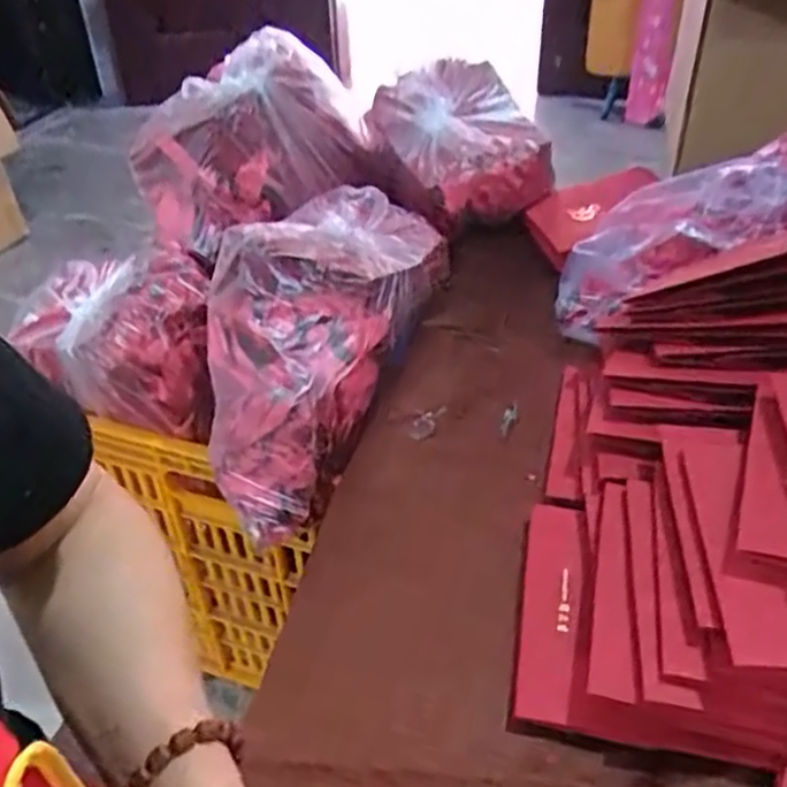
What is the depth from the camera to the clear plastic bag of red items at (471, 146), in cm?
79.2
